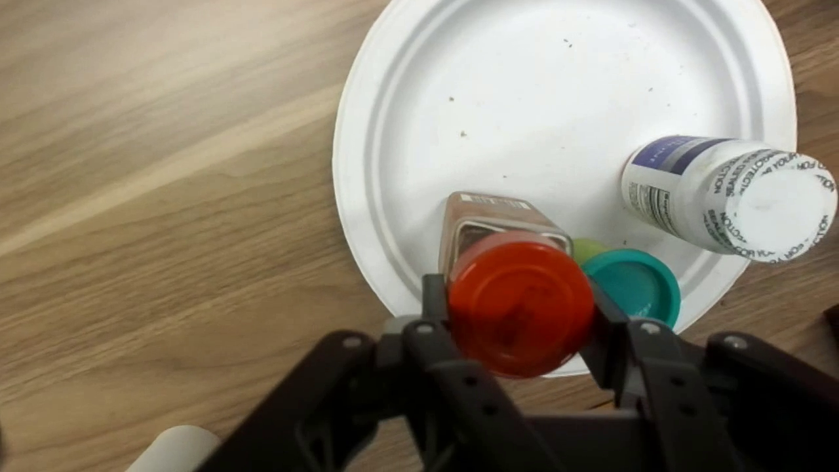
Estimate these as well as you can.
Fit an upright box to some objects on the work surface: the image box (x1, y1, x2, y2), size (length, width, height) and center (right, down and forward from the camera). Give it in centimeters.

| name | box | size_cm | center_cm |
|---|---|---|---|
| white cylindrical object | [621, 136, 837, 262] | [4.2, 4.1, 8.6] | [12.2, -2.1, 20.9] |

